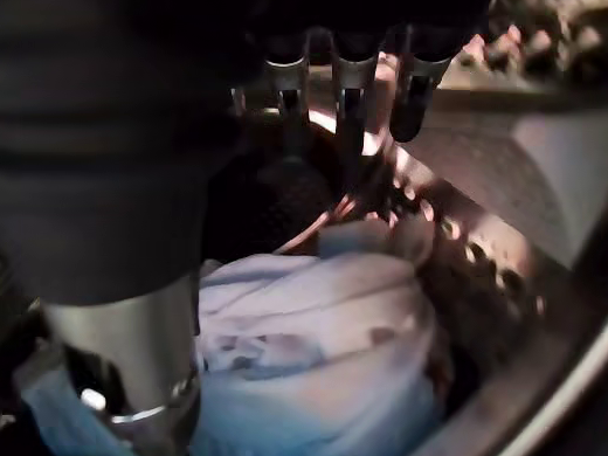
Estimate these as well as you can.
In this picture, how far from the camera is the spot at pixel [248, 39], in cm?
6 cm

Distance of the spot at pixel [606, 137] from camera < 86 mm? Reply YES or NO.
NO

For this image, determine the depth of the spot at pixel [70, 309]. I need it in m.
0.07 m

